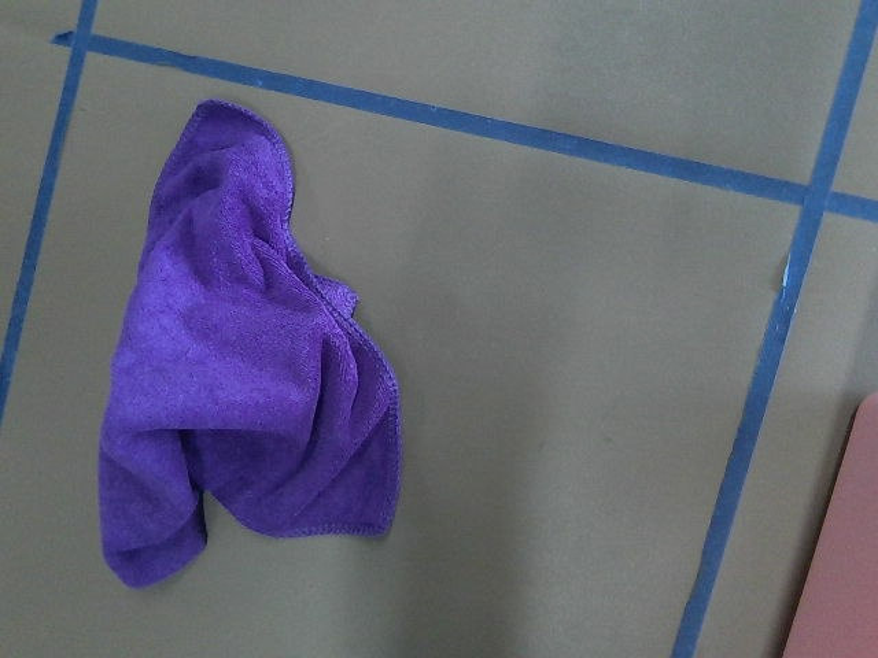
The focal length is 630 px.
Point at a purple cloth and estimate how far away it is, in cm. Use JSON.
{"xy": [254, 398], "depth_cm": 28.3}
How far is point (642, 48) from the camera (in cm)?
30.9
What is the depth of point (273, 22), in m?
0.34
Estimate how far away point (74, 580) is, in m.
0.37
